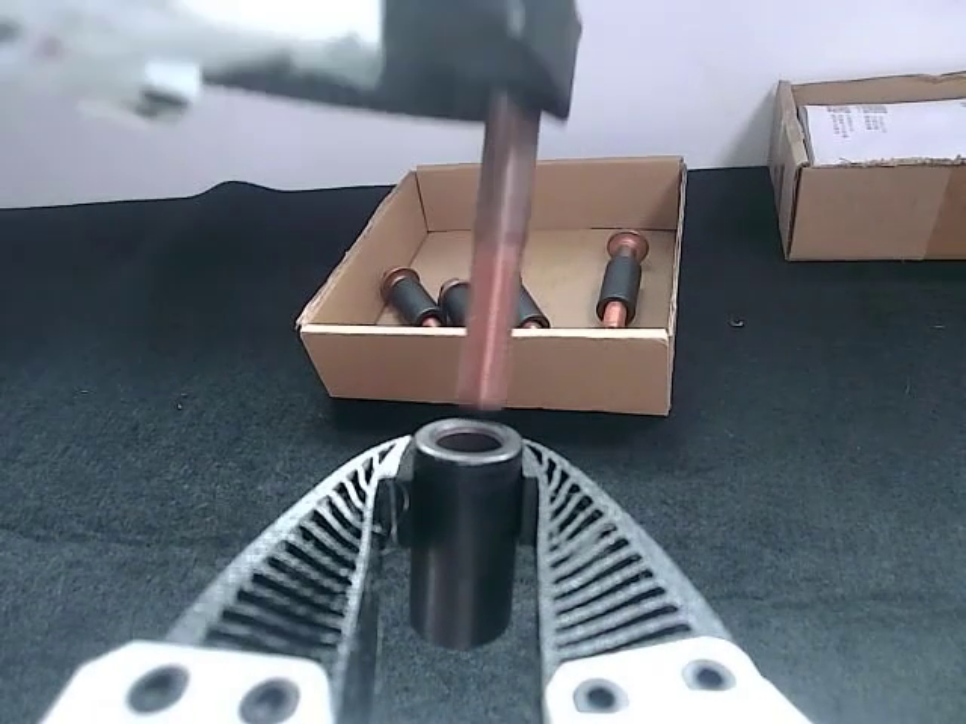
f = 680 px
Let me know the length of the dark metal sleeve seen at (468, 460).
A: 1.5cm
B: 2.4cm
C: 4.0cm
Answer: C
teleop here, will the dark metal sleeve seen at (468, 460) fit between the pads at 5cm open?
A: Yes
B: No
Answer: A
